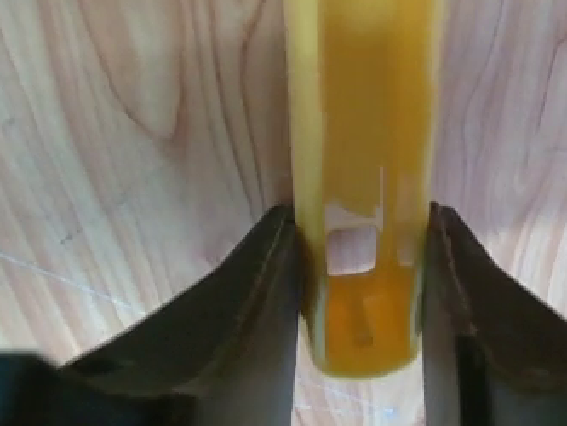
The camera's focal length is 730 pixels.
Find how much deeper the point at (363, 51) is than the point at (142, 345) in this image. Round it. Answer in a sentence.
Answer:
From the viewpoint, the point at (363, 51) is farther than the point at (142, 345) by approximately 3 cm.
Find how much deeper the point at (154, 179) is than the point at (181, 382) in this image. Round it. Answer in a sentence.
Answer:
From the viewpoint, the point at (154, 179) is farther than the point at (181, 382) by approximately 7 cm.
Find how much deeper the point at (104, 234) is than the point at (474, 273) in this image. Round it. Answer in a sentence.
Answer:
From the viewpoint, the point at (104, 234) is farther than the point at (474, 273) by approximately 4 cm.
What's the distance from my viewpoint to the point at (305, 418)? Round it. Answer in a sentence.
Answer:
The photo places the point at (305, 418) at a depth of 20 cm.
